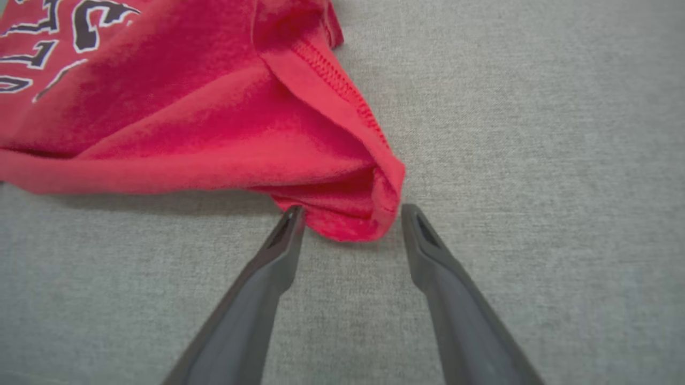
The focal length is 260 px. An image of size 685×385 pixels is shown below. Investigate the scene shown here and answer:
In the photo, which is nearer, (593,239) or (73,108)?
(593,239)

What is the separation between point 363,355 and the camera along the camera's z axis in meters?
0.095

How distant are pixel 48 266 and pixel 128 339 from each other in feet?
0.214

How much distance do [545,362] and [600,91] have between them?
0.417 feet

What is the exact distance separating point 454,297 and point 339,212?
0.052m

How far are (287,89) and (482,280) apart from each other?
0.344 ft

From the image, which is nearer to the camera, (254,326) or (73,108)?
(254,326)

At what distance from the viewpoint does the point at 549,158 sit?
11.1 cm

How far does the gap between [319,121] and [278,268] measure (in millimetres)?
58

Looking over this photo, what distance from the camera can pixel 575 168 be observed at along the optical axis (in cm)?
10.8

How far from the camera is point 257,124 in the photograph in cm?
11.5

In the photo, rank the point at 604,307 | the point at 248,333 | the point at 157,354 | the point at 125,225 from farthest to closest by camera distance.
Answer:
the point at 125,225 → the point at 157,354 → the point at 604,307 → the point at 248,333

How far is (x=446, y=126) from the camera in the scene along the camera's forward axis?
12.6cm

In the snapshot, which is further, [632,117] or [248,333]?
[632,117]

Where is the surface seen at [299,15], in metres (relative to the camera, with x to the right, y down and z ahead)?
(-0.017, -0.068, 0.101)

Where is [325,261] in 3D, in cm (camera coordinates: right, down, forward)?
(-0.7, 2.8, 10.7)

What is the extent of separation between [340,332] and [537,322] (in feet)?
0.224

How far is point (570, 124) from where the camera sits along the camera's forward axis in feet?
0.385

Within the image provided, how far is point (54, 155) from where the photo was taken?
12.9 cm

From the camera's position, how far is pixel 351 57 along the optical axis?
0.518ft

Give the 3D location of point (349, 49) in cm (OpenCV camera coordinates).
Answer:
(0.4, -8.8, 16.2)

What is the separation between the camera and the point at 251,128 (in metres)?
0.115

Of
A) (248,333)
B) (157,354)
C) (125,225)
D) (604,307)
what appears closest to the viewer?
(248,333)
